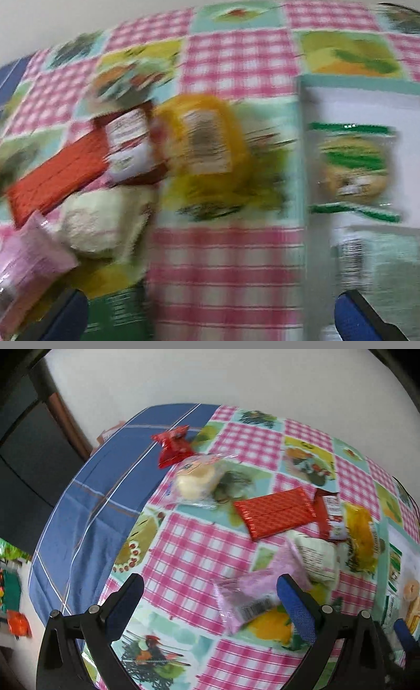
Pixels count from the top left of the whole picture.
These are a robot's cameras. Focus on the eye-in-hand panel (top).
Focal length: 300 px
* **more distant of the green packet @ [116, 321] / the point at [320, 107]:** the point at [320, 107]
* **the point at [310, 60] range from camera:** 0.28 meters
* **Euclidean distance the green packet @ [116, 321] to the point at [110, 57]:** 0.32 meters
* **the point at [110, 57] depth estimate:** 0.35 meters
